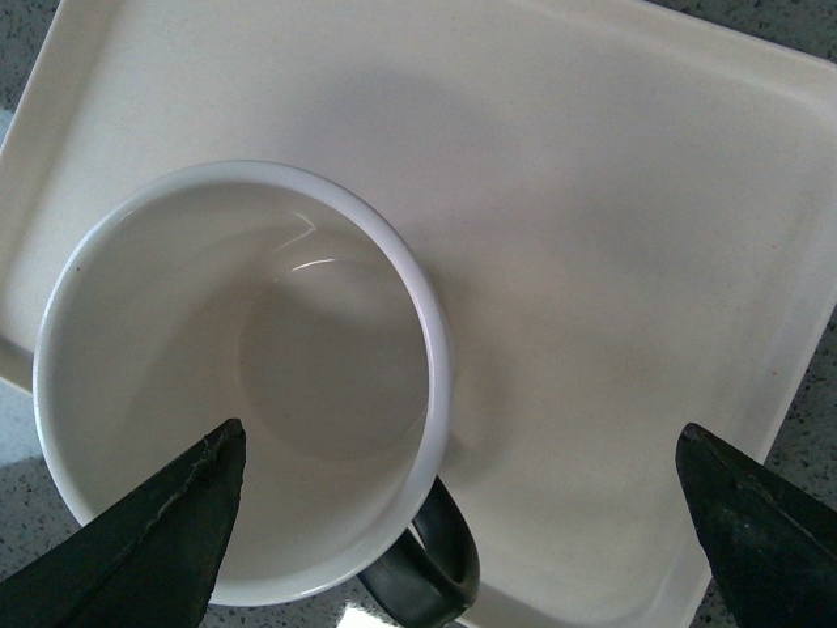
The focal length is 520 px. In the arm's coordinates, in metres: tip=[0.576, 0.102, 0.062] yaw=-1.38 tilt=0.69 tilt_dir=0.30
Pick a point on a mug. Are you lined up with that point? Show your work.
Mug: pixel (321, 281)
Where the gripper would land if lowered straight down: (459, 435)
Error right in the image ≈ -0.053 m
Error up in the image ≈ 0.051 m
Image right, in the arm's axes = (cos(yaw), sin(yaw)) = (cos(-1.38), sin(-1.38)) = (0.190, -0.982)
Image up, in the arm's axes = (-sin(yaw), cos(yaw)) = (0.982, 0.190)
Move = error right × image right + error up × image up = -0.053 × (0.190, -0.982) + 0.051 × (0.982, 0.190) = (0.040, 0.062) m
Target = tip + move = (0.576, 0.102) + (0.040, 0.062) = (0.616, 0.164) m
Distance to move = √(0.040² + 0.062²) = 0.074 m
Lined up (within 0.02 m)? 0.074 ≥ 0.02, so no
